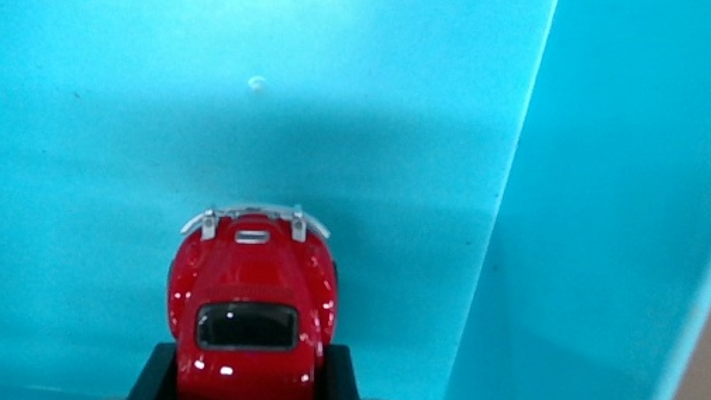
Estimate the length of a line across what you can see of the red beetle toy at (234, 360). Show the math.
Physical span ≈ 3.6 cm
Opposite edges: (178, 360), (323, 360)
Span in the image = 323 − 178 = 145 px
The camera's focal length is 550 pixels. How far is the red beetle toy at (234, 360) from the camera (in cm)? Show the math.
Depth = focal length × physical span ÷ span in the image = 550 × 3.6 ÷ 145 = 13.7 cm
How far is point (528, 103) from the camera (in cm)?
22.1
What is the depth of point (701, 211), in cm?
13.8
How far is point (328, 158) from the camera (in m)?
0.225
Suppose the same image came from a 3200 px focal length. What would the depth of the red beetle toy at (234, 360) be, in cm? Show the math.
Depth = focal length × physical span ÷ span in the image = 3200 × 3.6 ÷ 145 = 79.4 cm
